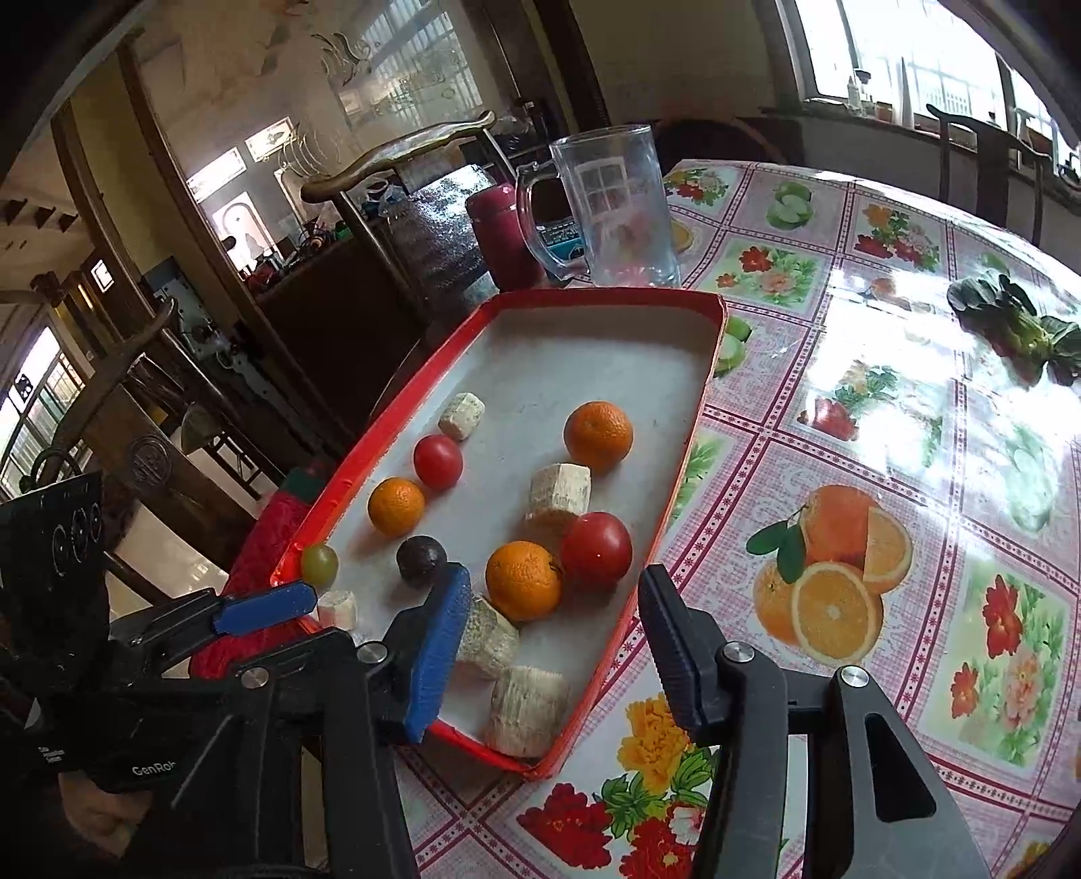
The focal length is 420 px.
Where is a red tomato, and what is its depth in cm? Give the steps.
Location: (437, 456)
Edge pixels: (438, 434), (438, 490)
Size in pixels = 490 - 434 = 56 px
True size ≈ 3.3 cm
Distance from the camera = focal length × true size / size in pixels = 420 × 3.3 / 56 = 24.8 cm
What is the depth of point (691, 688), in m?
0.071
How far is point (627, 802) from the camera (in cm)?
12.0
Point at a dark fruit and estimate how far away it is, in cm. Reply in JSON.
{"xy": [422, 554], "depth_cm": 20.1}
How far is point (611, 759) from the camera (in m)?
0.134
